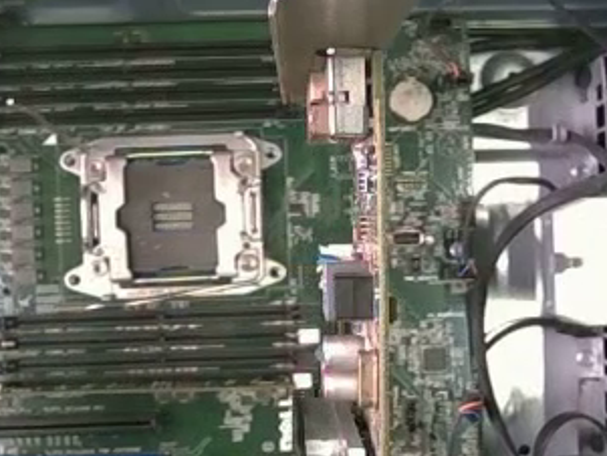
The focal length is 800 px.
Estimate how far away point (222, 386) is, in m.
0.372
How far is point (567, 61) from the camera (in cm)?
38.7
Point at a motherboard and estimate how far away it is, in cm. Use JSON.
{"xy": [99, 247], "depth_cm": 37.1}
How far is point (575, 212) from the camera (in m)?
0.300
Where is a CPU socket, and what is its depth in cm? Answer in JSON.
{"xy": [172, 202], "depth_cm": 37.2}
